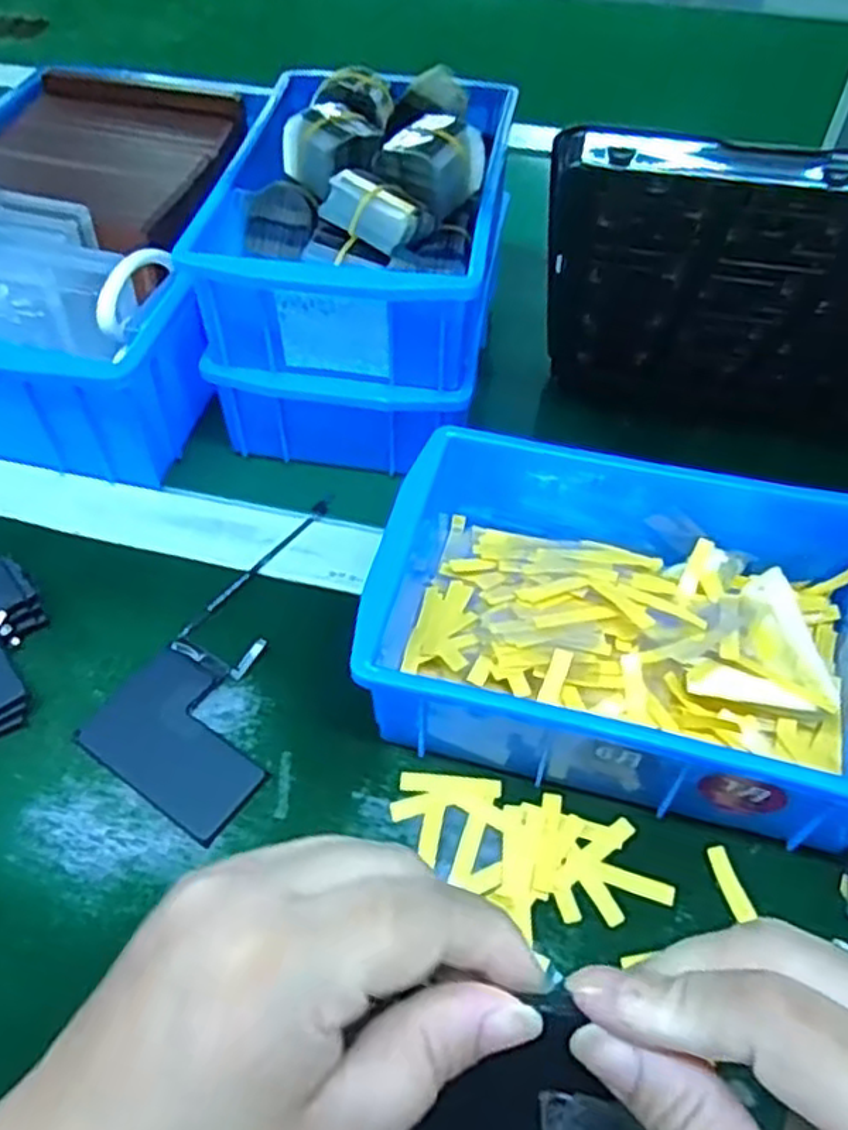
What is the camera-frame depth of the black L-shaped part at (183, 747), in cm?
35.4
